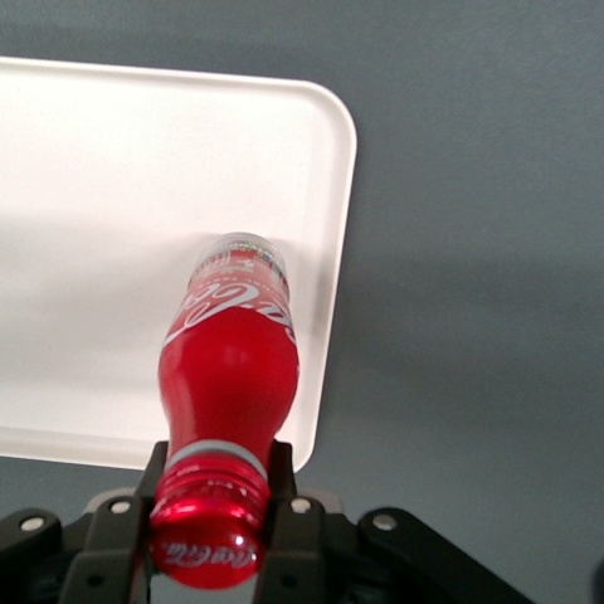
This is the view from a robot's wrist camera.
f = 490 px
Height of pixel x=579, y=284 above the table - 0 cm
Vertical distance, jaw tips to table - 17 cm
